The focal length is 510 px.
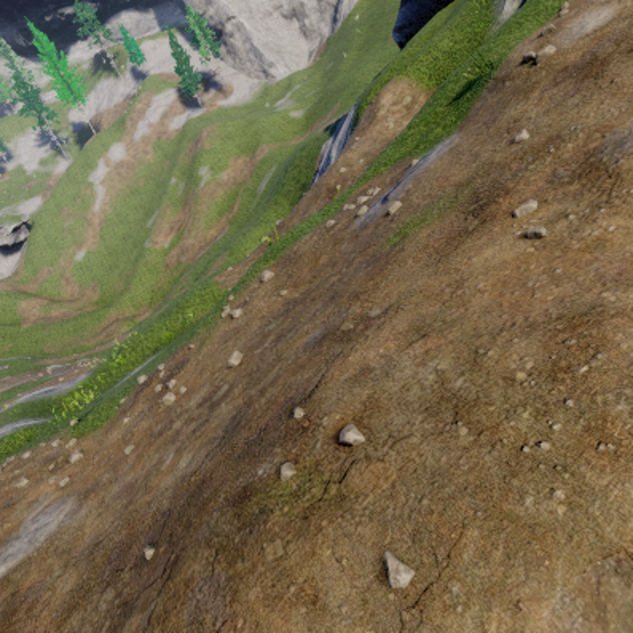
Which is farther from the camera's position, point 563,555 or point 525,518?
point 525,518

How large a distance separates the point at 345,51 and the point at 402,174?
62608 millimetres

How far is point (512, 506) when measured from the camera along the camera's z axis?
327cm

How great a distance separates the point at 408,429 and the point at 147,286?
57.1 meters

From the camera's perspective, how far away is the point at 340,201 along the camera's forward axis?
12908mm

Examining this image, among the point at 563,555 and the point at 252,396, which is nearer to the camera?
the point at 563,555

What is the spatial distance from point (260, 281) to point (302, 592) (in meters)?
8.61

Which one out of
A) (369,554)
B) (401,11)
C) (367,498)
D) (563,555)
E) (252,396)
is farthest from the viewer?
(401,11)

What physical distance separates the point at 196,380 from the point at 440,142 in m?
6.78

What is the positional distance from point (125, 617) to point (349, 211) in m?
8.81

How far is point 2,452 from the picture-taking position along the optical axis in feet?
47.7

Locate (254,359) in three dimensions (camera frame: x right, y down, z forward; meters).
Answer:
(-1.05, 0.74, 8.34)

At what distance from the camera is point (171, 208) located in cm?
6438

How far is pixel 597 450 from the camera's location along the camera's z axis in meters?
3.29

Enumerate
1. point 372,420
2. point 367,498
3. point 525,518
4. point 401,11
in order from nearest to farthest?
point 525,518
point 367,498
point 372,420
point 401,11

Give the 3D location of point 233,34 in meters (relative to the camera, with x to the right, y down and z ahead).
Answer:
(-12.59, -41.08, 79.11)

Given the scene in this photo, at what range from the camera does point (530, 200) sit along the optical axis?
636 cm

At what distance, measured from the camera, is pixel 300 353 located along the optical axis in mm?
7026

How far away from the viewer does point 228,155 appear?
6366 cm

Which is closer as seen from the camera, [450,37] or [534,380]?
[534,380]

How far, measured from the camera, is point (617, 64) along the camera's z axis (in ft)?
26.2

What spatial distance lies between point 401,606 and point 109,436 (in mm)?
9340

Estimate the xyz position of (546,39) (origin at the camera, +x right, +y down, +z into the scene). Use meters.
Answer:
(4.13, -4.98, 10.20)
